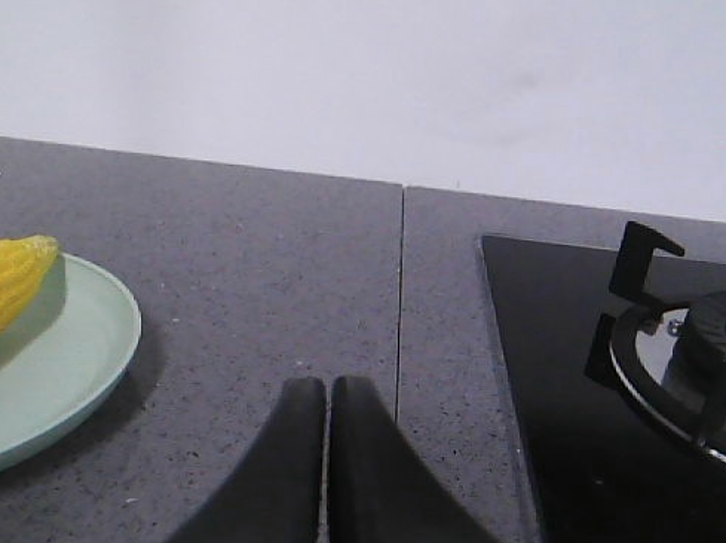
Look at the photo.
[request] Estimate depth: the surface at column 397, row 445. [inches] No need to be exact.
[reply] ~4 in
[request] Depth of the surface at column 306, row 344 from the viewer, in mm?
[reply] ~423 mm
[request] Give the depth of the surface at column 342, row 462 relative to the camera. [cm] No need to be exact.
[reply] ~9 cm
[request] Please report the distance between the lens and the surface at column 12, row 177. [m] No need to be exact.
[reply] ~0.60 m
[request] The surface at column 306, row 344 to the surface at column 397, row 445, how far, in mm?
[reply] ~331 mm
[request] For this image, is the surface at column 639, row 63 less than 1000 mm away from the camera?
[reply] yes
